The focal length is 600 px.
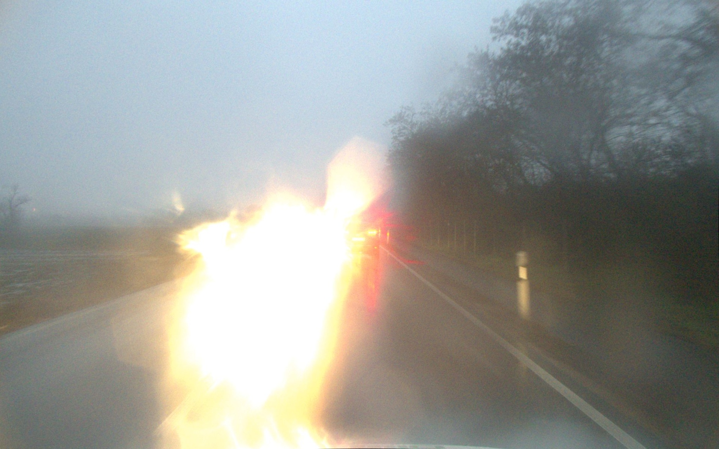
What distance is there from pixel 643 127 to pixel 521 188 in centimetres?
1103

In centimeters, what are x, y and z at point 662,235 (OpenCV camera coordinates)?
(839, 39, 1706)

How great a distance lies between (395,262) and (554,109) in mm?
8034

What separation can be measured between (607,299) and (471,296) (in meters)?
3.12

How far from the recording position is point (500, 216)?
1442 inches

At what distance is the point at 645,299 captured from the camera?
49.3ft

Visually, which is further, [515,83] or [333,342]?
[515,83]

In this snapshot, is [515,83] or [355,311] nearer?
[515,83]

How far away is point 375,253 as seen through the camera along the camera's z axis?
78.4 feet

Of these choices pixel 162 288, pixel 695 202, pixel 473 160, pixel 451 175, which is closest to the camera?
pixel 695 202

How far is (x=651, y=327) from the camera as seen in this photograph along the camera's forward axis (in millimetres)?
10810

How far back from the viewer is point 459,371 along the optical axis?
6403 millimetres

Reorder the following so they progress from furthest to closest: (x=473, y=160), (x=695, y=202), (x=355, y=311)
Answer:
(x=473, y=160)
(x=355, y=311)
(x=695, y=202)

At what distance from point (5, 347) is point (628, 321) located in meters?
10.6

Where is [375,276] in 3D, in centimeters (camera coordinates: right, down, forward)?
(40, 209, 2396)

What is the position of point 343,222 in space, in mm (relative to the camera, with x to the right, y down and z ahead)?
(-864, 65, 23987)

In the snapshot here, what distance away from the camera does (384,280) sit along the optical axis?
78.3 ft

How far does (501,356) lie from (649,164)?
1169cm

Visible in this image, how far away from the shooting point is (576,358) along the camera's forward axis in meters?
7.35

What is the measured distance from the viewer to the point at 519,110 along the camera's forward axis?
23602 millimetres

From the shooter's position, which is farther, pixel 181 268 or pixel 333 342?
pixel 181 268

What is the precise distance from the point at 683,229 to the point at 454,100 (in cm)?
2026

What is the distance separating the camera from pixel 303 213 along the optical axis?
126 ft
